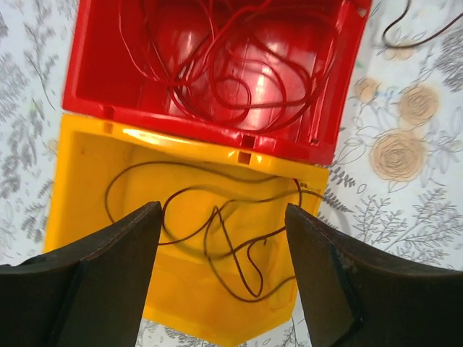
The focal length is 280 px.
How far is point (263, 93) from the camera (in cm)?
23.0
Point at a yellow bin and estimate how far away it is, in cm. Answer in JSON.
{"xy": [189, 300], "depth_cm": 19.6}
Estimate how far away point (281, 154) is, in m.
0.162
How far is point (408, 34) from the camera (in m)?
0.211
